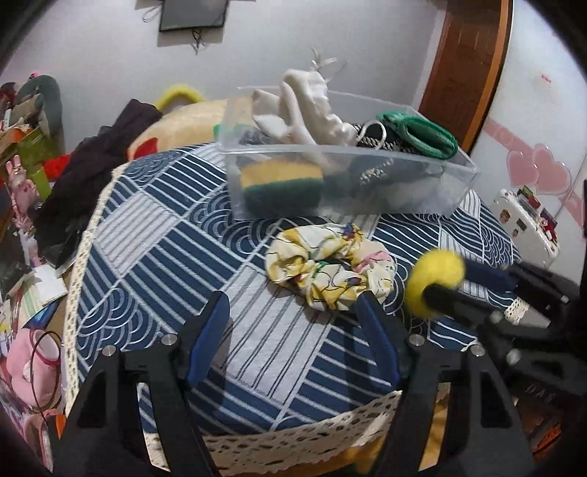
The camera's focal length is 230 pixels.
which of the yellow floral scrunchie at (327,264) and the point at (254,366) does the camera see from farther away the yellow floral scrunchie at (327,264)
which of the blue patterned tablecloth at (154,235) and the point at (183,202) does the camera see from farther away the point at (183,202)
which of the point at (338,407) and the yellow-green sponge at (281,184) does the camera see from farther away the yellow-green sponge at (281,184)
which of the point at (378,135) and the point at (252,414) does the camera see from farther away the point at (378,135)
which of the point at (476,286) and the point at (153,168) does the camera see from farther away the point at (153,168)
